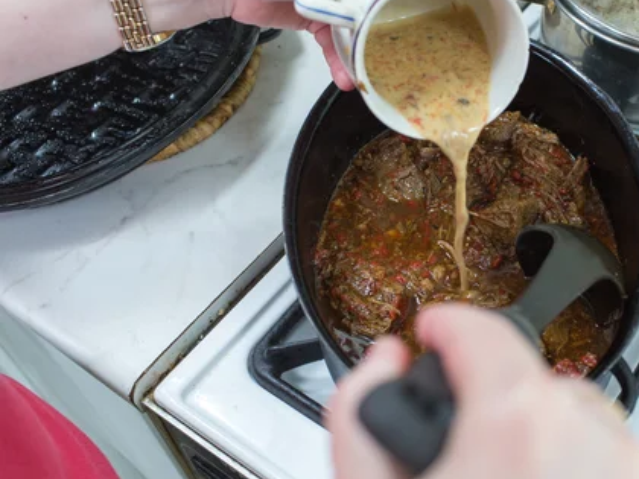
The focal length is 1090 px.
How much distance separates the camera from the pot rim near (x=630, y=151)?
roughly 73.0 cm

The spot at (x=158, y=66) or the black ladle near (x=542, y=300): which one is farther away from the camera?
the spot at (x=158, y=66)

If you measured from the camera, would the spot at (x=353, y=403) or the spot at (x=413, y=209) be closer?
the spot at (x=353, y=403)

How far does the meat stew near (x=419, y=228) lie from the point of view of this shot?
roughly 80.0 cm

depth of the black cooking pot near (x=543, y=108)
roughly 82.1 cm

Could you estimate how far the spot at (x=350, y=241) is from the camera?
roughly 79.0 cm

